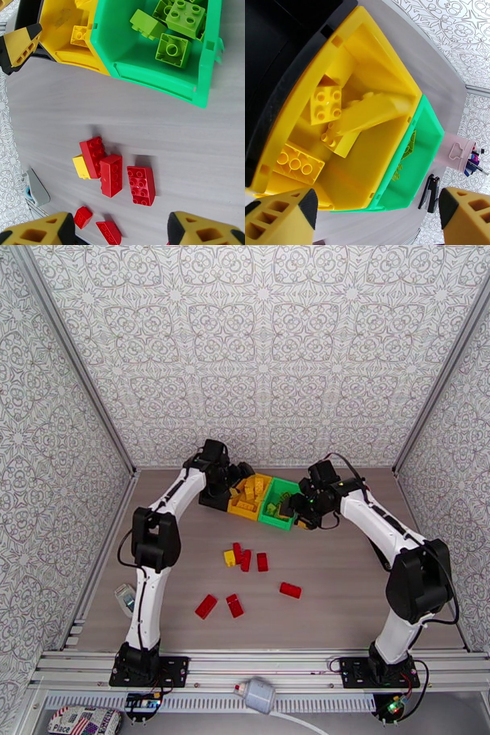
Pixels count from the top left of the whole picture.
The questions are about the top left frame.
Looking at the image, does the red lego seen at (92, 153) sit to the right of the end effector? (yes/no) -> no
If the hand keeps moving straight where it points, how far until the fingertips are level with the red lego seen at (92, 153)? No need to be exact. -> approx. 18 centimeters
